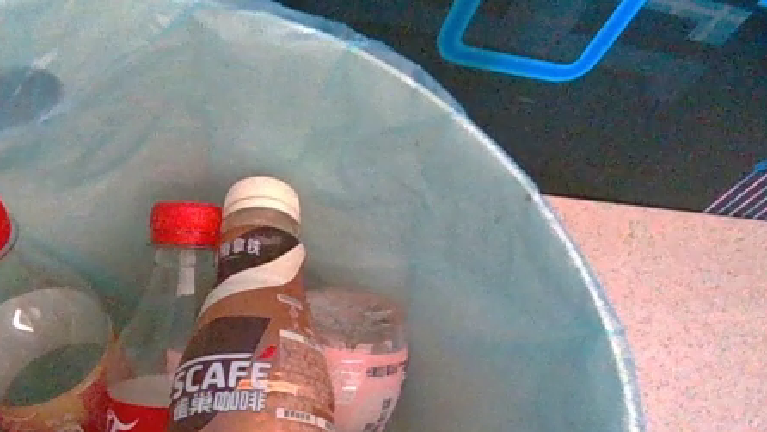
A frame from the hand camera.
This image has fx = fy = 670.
If this photo were mirrored side-to-side, on which side of centre would the bottle cap near (177, 222) be: left or right? right
If you ran np.flipud on the photo, which side would the bottle cap near (177, 222) appear on, left or right? left
